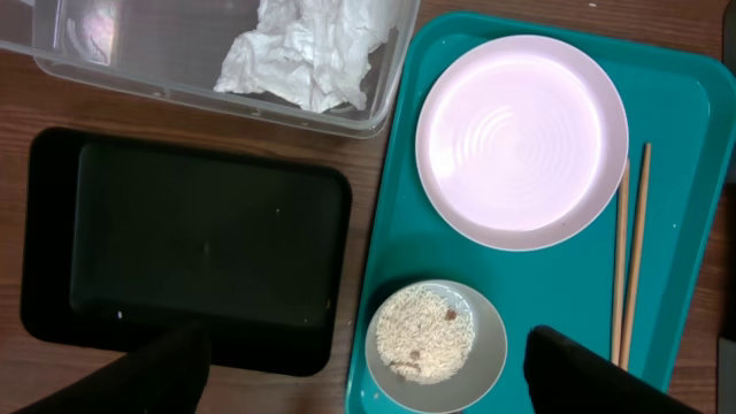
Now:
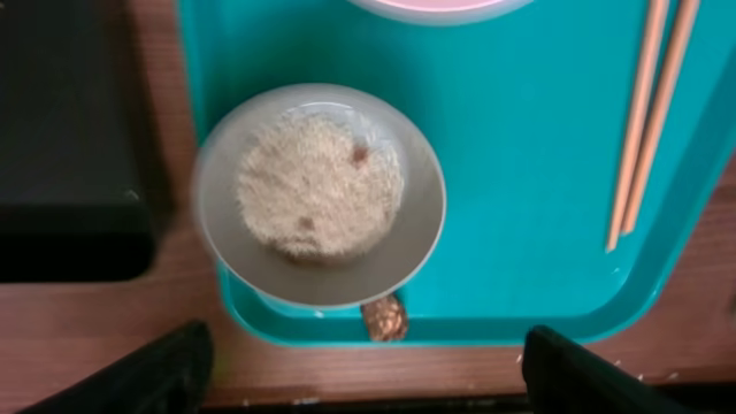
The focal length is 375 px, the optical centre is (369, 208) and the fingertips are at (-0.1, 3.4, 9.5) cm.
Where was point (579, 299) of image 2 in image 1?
out of view
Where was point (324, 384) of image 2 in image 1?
out of view
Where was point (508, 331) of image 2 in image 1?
out of view
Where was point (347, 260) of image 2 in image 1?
[435, 382]
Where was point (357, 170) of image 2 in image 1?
[448, 325]
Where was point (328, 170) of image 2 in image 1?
[433, 323]
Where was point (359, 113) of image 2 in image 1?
[454, 292]
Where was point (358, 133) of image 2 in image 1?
[451, 303]
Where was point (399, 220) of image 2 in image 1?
[470, 360]
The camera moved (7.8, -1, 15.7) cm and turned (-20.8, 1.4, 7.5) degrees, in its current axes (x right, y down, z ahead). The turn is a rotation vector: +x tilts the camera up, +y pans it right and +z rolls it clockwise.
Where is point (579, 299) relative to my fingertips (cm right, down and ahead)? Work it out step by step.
Same point in image 1: out of view, so can't triangulate
Depth ≈ 28.1 cm
Right of the camera ≈ 15.9 cm
Down from the camera ≈ 6.9 cm
From the fingertips = (right, down, depth) − fingertips = (15.9, 6.9, 28.1) − (-0.1, 3.4, 9.5) = (16.0, 3.5, 18.6) cm
Between the fingers? no
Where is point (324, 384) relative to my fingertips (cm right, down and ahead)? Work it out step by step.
Same point in image 1: out of view, so can't triangulate
Depth ≈ 31.0 cm
Right of the camera ≈ -3.7 cm
Down from the camera ≈ 14.7 cm
From the fingertips = (right, down, depth) − fingertips = (-3.7, 14.7, 31.0) − (-0.1, 3.4, 9.5) = (-3.6, 11.3, 21.5) cm
Between the fingers? no
